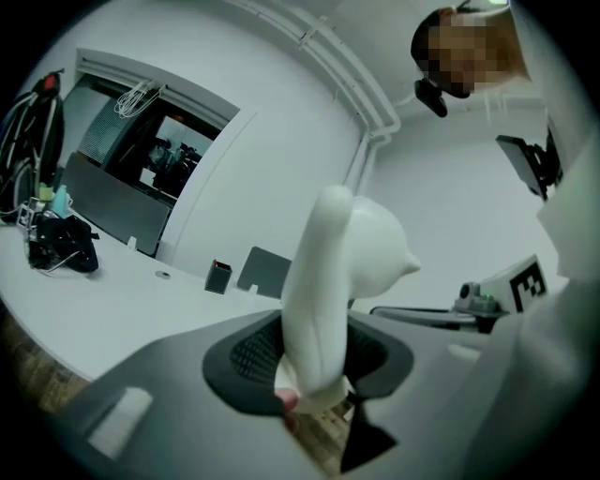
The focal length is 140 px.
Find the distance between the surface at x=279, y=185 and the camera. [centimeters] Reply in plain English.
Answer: I'd estimate 98.2 cm.
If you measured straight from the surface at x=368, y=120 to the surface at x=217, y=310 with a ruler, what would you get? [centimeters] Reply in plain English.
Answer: Approximately 217.3 cm.
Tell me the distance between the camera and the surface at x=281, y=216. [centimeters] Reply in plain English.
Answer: Roughly 102.1 cm from the viewpoint.
